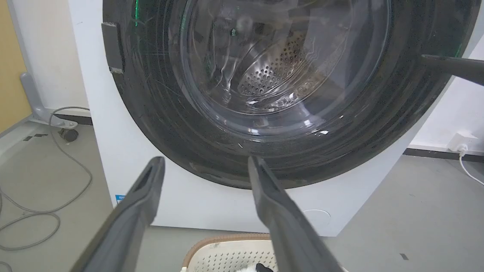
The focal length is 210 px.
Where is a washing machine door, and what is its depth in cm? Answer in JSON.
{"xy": [282, 142], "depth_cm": 39.7}
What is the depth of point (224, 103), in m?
0.40
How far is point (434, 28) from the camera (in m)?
0.25
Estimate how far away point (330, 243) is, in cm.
59.5
